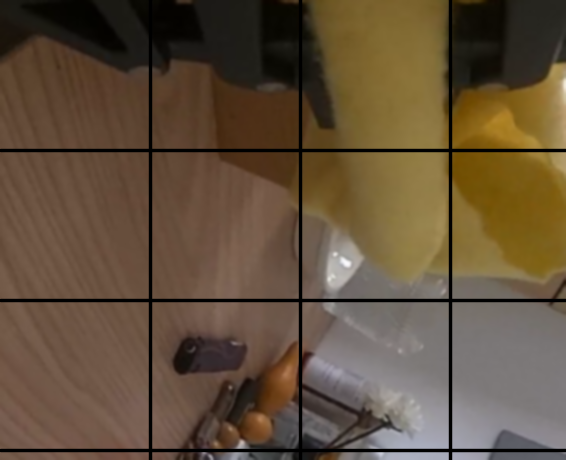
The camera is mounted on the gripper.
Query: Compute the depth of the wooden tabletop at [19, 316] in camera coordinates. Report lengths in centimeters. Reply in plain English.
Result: Along the camera's viewing axis, the wooden tabletop at [19, 316] is 18.1 cm out.
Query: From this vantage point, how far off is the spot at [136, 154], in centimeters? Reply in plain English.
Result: The camera is separated from the spot at [136, 154] by 20.8 cm.
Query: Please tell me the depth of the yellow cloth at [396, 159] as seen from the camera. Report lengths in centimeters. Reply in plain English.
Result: From where the picture was taken, the yellow cloth at [396, 159] is about 10.7 cm away.
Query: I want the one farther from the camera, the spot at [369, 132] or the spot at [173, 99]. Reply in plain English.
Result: Of the spot at [369, 132] and the spot at [173, 99], the more distant from the viewpoint is the spot at [173, 99].
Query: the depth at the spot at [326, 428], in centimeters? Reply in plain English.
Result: By my estimate, the spot at [326, 428] is 48.9 cm from the camera.
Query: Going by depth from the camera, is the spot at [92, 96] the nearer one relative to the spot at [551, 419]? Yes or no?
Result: Yes
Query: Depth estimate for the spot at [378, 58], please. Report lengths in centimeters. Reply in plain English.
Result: From where the picture was taken, the spot at [378, 58] is about 8.8 cm away.
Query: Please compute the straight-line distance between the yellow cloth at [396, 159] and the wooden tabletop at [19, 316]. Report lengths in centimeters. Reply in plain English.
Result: The segment joining the yellow cloth at [396, 159] and the wooden tabletop at [19, 316] has a length of 13.8 cm.
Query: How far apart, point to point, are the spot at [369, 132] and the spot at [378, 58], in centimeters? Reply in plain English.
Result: The real-world distance between the spot at [369, 132] and the spot at [378, 58] is approximately 1.7 cm.
